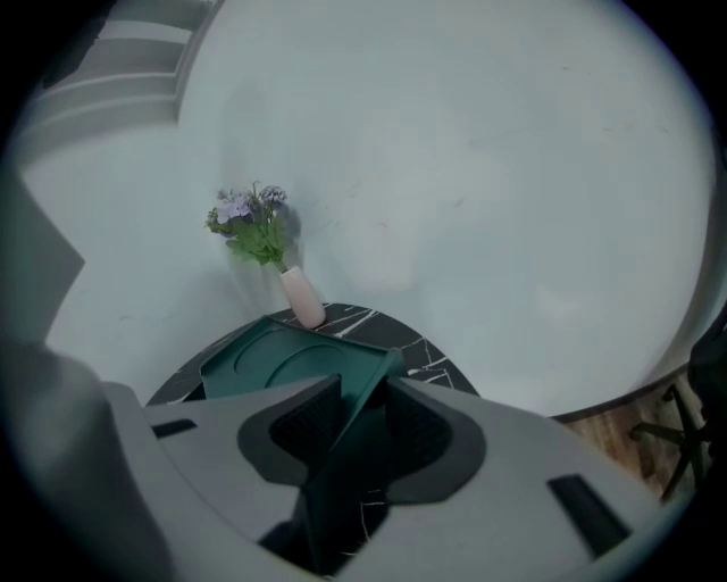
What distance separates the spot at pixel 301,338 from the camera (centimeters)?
Its depth is about 17.0cm.
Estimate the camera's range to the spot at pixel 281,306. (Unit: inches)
Around 20.6in.
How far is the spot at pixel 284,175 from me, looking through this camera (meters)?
Its depth is about 0.301m.
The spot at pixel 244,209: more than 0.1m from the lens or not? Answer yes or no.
yes
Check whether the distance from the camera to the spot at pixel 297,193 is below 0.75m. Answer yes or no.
yes
